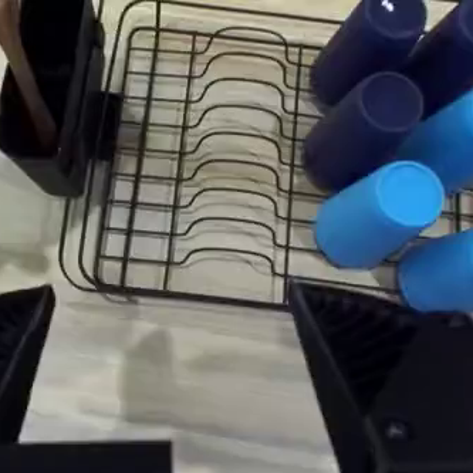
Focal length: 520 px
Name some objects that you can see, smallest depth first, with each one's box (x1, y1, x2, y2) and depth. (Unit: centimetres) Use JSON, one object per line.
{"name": "light blue cup", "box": [315, 161, 445, 268], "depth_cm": 39.7}
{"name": "dark blue cup", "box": [303, 72, 423, 192], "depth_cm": 41.3}
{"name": "dark blue cup", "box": [310, 0, 426, 105], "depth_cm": 41.8}

